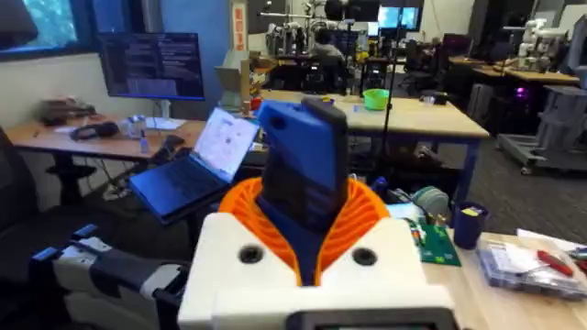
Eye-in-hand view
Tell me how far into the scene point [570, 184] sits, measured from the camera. around 321.9 centimetres
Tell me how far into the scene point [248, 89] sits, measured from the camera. around 248.1 centimetres
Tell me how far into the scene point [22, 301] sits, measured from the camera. around 154.5 centimetres
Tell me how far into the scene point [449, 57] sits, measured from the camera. around 656.7 centimetres
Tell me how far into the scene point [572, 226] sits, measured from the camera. around 252.4 centimetres
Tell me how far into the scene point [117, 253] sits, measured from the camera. around 46.5 centimetres
